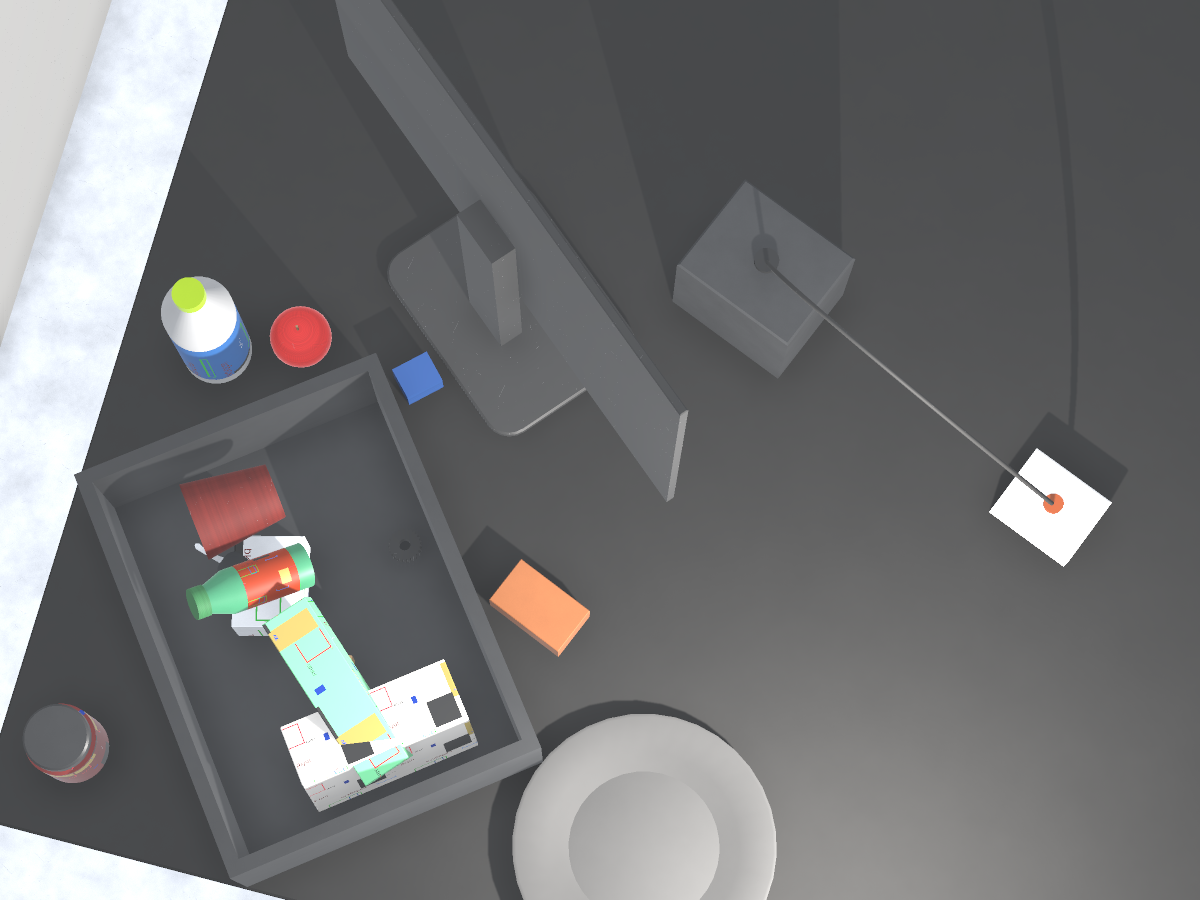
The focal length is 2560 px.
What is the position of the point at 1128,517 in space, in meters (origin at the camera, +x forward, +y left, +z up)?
(2.484, -0.512, -0.065)

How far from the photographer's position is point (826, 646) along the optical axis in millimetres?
2453

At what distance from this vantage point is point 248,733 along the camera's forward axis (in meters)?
2.426

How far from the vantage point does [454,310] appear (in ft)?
8.254

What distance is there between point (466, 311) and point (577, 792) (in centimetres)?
48.3

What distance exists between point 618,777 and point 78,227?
1.162 metres

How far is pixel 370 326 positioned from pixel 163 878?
82.9 cm

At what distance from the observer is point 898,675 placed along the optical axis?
2.447 meters

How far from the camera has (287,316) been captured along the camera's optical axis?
2.471 metres

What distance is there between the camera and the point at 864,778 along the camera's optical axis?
242.4cm

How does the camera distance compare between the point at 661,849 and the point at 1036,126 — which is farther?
the point at 1036,126

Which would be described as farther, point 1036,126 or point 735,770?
point 1036,126

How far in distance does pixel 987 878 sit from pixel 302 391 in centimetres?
78.7

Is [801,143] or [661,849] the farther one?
[801,143]

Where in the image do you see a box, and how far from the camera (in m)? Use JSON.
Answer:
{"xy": [413, 722], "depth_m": 2.332}

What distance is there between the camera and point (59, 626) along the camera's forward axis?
245.1 cm

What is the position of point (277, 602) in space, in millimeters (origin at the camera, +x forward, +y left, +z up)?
(2399, 302, -143)

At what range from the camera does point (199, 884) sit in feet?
9.810

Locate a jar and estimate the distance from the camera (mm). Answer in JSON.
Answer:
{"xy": [65, 743], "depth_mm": 2331}
